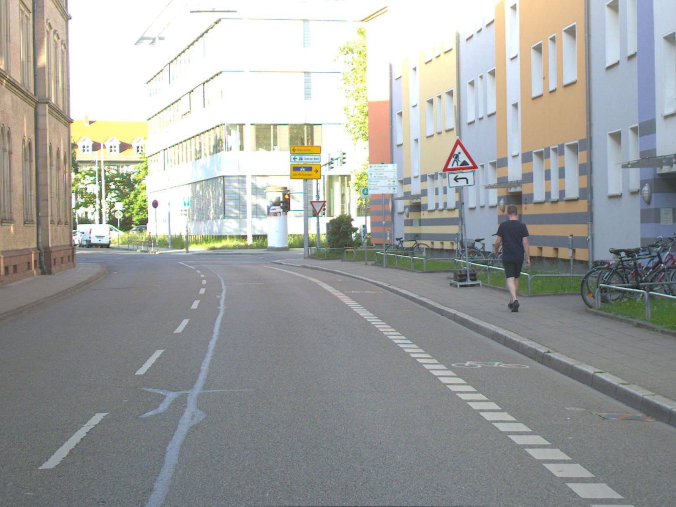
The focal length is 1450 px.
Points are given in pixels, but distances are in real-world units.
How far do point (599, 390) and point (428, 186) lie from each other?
42.8 m

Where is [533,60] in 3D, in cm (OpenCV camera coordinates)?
(544, -532, 4005)

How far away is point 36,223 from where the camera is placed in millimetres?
45603

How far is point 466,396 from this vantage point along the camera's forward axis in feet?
44.2

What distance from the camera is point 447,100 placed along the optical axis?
174 ft

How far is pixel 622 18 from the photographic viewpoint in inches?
1223

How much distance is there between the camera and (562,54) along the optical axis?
3657cm

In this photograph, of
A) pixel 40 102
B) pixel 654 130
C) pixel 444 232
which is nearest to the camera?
pixel 654 130

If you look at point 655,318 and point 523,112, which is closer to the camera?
point 655,318

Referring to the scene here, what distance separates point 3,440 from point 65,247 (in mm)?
39348

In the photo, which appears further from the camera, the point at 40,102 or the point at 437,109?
the point at 437,109

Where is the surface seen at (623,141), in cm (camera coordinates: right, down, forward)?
(617, -241, 3116)

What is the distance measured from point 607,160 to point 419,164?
26.0 meters

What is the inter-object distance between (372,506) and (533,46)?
3290 cm

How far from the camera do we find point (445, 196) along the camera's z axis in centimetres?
5452

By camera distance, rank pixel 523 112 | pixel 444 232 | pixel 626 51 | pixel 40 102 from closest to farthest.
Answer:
1. pixel 626 51
2. pixel 523 112
3. pixel 40 102
4. pixel 444 232

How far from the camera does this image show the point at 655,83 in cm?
2819

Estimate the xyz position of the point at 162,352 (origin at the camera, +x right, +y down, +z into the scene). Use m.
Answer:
(-2.20, 1.23, 18.20)

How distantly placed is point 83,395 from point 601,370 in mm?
5231

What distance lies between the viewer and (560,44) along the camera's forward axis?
36.6 metres

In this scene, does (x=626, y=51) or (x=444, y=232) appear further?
(x=444, y=232)

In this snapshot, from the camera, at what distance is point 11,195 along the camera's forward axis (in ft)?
131

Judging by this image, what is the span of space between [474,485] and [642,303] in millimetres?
13455
